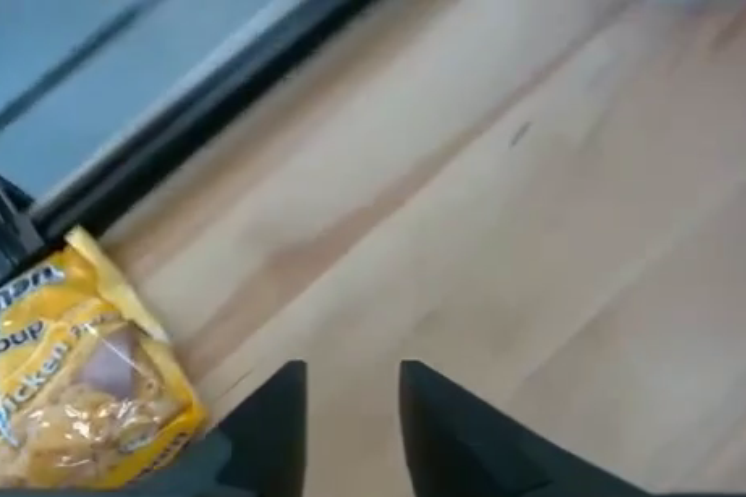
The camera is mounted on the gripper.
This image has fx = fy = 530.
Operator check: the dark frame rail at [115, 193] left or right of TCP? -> left
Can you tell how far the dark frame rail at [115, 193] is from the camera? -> 257 mm
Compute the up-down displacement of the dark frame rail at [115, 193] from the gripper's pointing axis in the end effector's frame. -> 15 mm up
